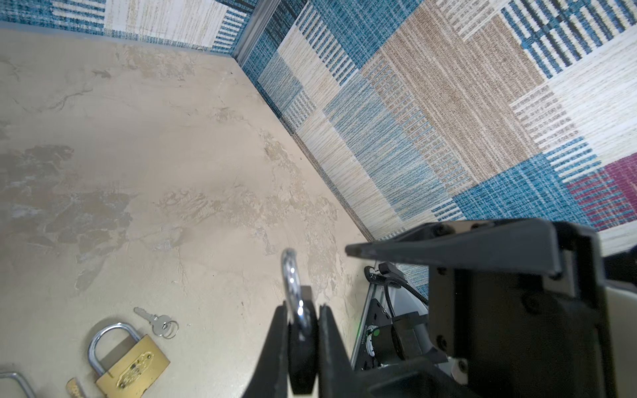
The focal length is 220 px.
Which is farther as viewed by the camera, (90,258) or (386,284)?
(386,284)

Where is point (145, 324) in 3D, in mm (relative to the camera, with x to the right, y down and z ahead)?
(-182, 141, 254)

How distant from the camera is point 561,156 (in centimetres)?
47.1

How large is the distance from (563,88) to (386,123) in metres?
0.329

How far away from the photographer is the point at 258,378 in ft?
0.192

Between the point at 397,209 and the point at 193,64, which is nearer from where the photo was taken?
the point at 193,64

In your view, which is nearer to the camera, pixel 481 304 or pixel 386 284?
pixel 481 304

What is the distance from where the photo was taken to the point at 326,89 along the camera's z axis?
640 millimetres

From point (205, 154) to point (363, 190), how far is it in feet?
1.525

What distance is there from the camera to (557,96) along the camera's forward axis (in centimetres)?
44.2

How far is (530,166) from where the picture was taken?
49.8 centimetres

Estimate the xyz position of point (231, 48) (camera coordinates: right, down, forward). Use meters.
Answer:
(-0.223, -0.407, 0.675)

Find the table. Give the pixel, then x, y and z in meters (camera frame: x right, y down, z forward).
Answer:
(172, 137), at (-0.234, -0.089, 0.393)

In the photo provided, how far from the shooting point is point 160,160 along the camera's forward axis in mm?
359

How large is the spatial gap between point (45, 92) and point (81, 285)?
0.250m

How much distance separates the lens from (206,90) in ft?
1.694

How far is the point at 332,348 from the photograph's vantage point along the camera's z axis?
68mm

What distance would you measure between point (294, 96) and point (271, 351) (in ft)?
2.313
